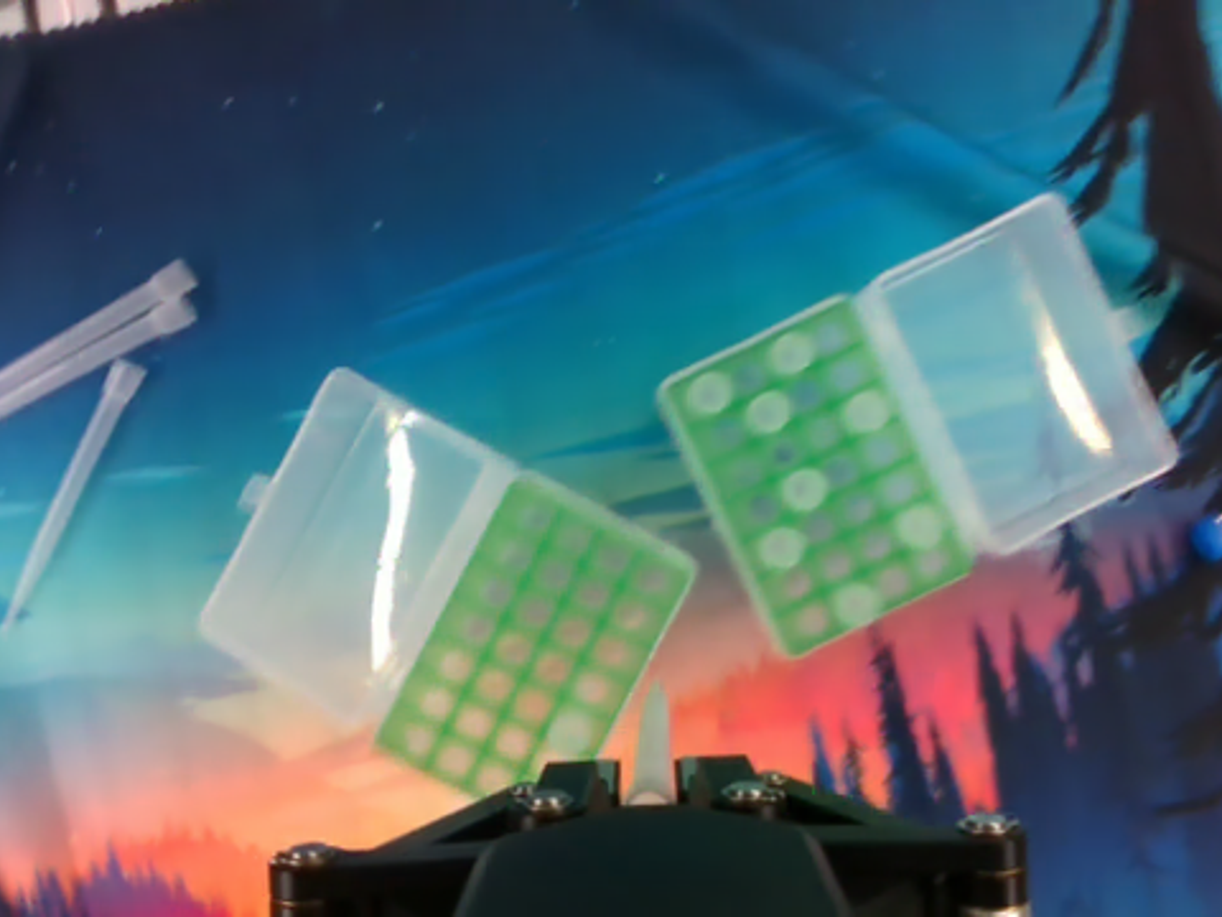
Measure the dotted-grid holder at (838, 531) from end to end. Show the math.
Actual span ≈ 12.1 cm
Edge pixels: (749, 341), (880, 614)
Apparent span = √((880 − 749)² + (614 − 341)²) = 303 px
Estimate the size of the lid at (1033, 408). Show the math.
Actual span ≈ 15.2 cm
Edge pixels: (954, 243), (1082, 510)
Apparent span = √((1082 − 954)² + (510 − 243)²) = 296 px
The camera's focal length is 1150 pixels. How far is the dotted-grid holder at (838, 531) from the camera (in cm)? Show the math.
Depth = focal length × actual span ÷ apparent span = 1150 × 12.1 ÷ 303 = 45.9 cm
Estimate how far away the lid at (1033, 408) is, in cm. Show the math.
Depth = focal length × actual span ÷ apparent span = 1150 × 15.2 ÷ 296 = 59.1 cm
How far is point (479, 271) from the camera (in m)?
0.594
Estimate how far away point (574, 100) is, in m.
0.590
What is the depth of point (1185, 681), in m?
0.607
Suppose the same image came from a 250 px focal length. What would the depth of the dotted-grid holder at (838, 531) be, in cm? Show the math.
Depth = focal length × actual span ÷ apparent span = 250 × 12.1 ÷ 303 = 10.0 cm
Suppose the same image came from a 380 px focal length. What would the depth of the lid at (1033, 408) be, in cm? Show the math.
Depth = focal length × actual span ÷ apparent span = 380 × 15.2 ÷ 296 = 19.5 cm
